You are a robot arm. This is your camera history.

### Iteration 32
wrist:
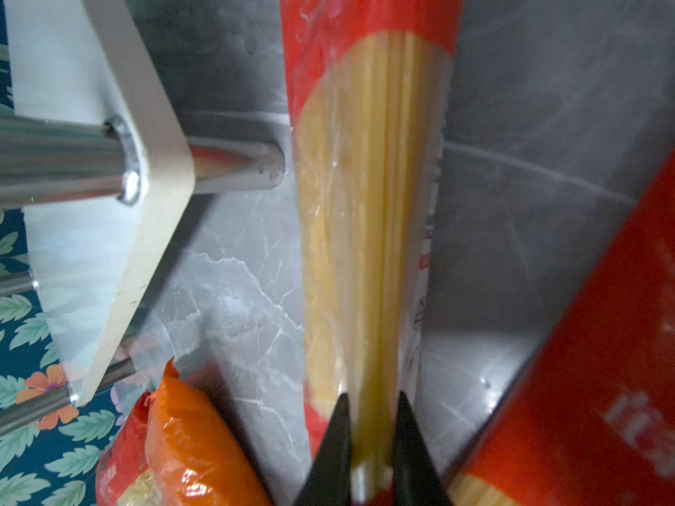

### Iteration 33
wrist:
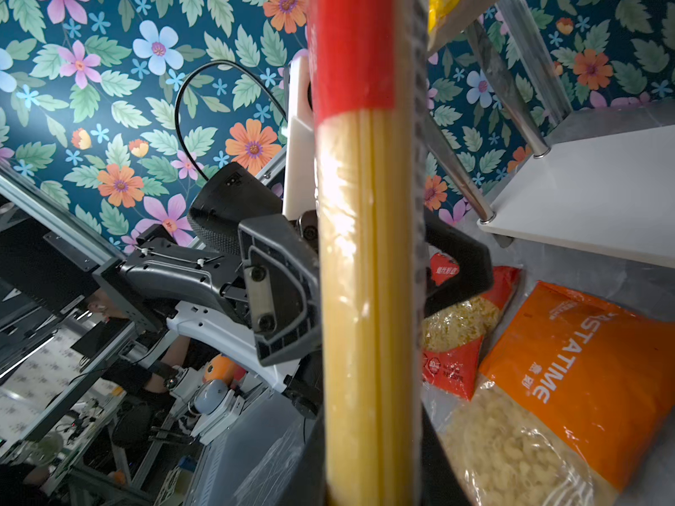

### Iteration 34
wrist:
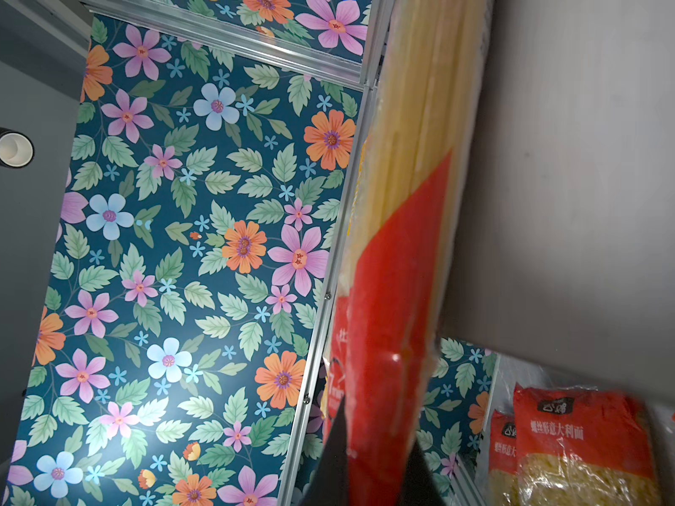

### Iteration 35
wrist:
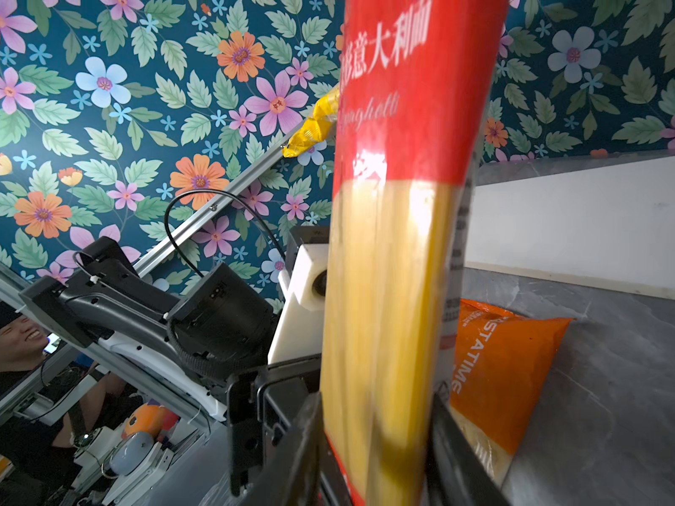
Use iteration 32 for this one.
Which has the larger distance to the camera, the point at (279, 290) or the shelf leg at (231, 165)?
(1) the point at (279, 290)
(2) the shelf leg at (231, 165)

1

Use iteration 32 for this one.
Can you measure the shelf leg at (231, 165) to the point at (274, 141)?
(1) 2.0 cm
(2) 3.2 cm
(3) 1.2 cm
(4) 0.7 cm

2

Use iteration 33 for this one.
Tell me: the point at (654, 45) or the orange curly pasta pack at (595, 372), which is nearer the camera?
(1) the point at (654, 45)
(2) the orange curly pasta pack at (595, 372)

2

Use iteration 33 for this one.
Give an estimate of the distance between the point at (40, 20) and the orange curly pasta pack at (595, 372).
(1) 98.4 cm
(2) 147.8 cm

1

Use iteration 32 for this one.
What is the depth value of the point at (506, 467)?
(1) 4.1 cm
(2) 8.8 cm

2

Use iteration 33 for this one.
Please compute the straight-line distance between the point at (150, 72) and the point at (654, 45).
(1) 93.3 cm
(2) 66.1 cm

1

